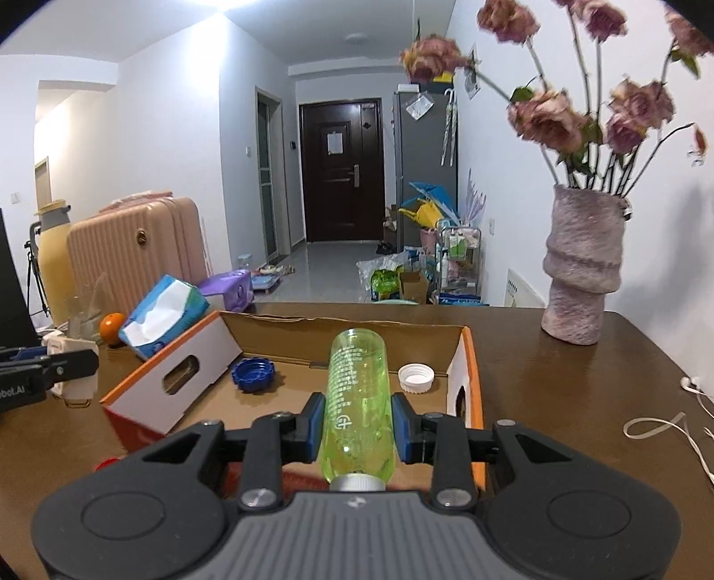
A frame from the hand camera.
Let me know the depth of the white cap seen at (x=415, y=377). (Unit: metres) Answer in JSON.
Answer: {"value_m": 0.38}
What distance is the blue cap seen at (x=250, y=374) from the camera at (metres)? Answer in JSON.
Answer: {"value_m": 0.39}
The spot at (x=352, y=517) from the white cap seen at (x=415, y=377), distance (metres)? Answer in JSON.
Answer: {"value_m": 0.33}
